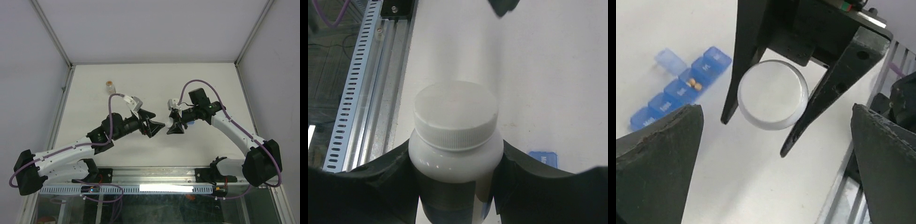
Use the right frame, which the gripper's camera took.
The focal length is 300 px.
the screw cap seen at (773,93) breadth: 4.6cm
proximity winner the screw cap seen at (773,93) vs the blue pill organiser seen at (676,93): The screw cap
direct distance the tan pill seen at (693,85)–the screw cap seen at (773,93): 25.8cm
